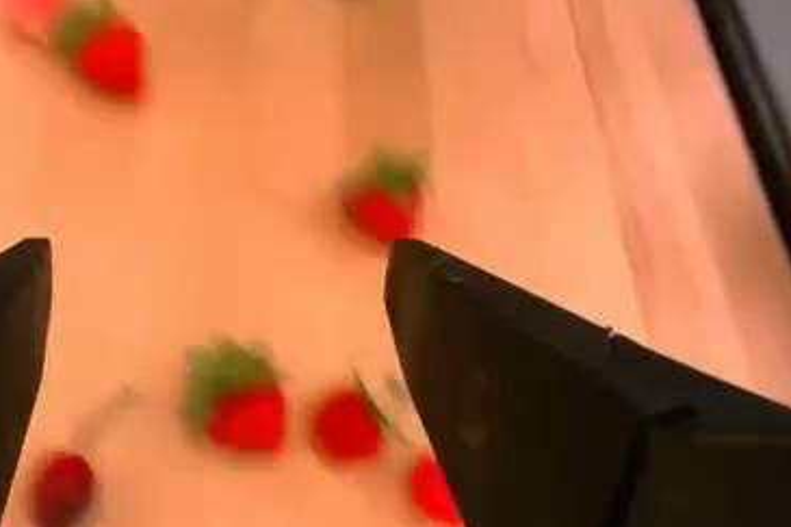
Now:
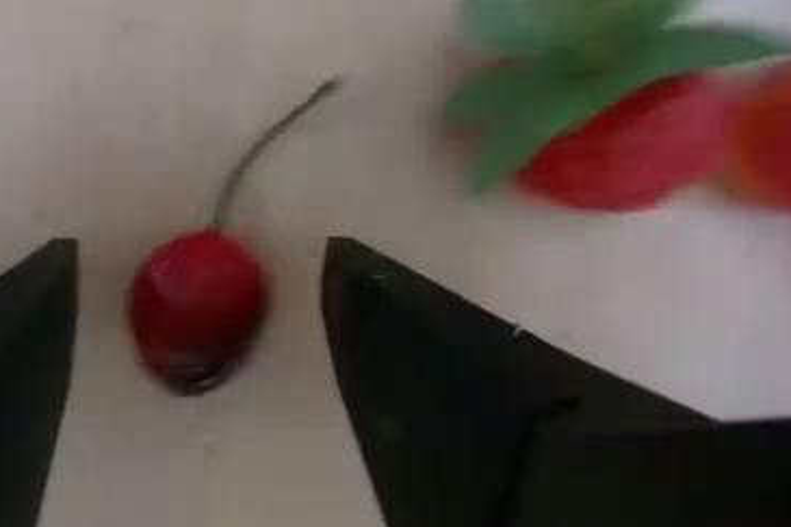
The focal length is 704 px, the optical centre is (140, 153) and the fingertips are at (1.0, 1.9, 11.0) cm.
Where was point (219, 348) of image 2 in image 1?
[64, 513]
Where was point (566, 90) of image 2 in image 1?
[217, 388]
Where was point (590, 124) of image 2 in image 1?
[229, 404]
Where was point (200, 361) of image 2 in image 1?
[54, 518]
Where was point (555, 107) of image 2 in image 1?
[214, 396]
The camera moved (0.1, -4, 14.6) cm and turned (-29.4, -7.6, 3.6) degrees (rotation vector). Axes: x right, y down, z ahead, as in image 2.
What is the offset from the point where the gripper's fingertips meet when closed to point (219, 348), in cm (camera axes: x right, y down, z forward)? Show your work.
Match in image 1: (64, 513)
Lens distortion: small
Corrected for the turn = (64, 513) rotated by (29.4, 7.6, -3.6) degrees = (172, 124)
Parallax in y = 124 - 348 = -224 px
Pixels from centre = 124 - 153 = -29 px
Depth = (focal length × move down - pixels from centre × move ahead) / parallax = (704 × (-4) - (-29) × 14.6) / (-224) = (-2816 - (-423.4)) / (-224) = -2392.6 / (-224) = 10.7 cm
Right of the camera = (x - centre x) × depth / focal length = (219 - 140) × 10.7 / 704 = 1.2 cm
Down from the camera = (y - centre y) × depth / focal length = (348 - 153) × 10.7 / 704 = 3.0 cm
From the fingertips = (right, down, depth) - fingertips = (1.2, 3.0, 10.7) - (1.0, 1.9, 11.0) = (0.2, 1.1, -0.3) cm
Between the fingers? yes
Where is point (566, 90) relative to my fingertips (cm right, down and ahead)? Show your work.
Match in image 1: (217, 388)
Lens distortion: small
Corrected for the turn = (217, 388) rotated by (29.4, 7.6, -3.6) degrees = (314, 9)
Parallax in x = 314 - 566 = -252 px
Pixels from centre = 314 - 140 = 174 px
Depth = (focal length × move right - pixels from centre × move ahead) / parallax = (704 × 0.1 - 174 × 14.6) / (-252) = (70.4 - 2540.4) / (-252) = -2470 / (-252) = 9.8 cm
Right of the camera = (x - centre x) × depth / focal length = (566 - 140) × 9.8 / 704 = 5.9 cm
Down from the camera = (y - centre y) × depth / focal length = (90 - 153) × 9.8 / 704 = -0.9 cm
From the fingertips = (right, down, depth) - fingertips = (5.9, -0.9, 9.8) - (1.0, 1.9, 11.0) = (4.9, -2.8, -1.2) cm
Between the fingers? no
